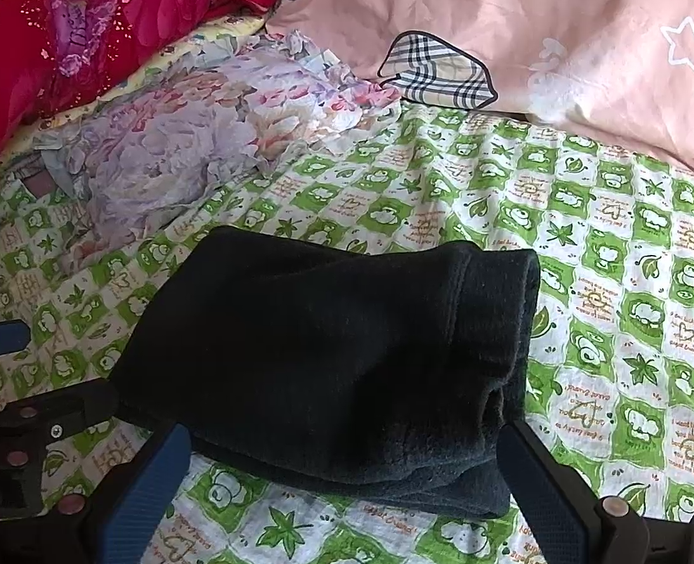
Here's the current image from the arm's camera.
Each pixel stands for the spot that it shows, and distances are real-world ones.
### how far away is point (359, 495) from point (278, 195)
A rough figure will do.
310 mm

### Estimate the real-world distance between point (335, 174) and point (120, 498). A rough figure will do.
375 mm

### which of point (530, 382) and point (41, 365) does the camera see from farther away
Point (41, 365)

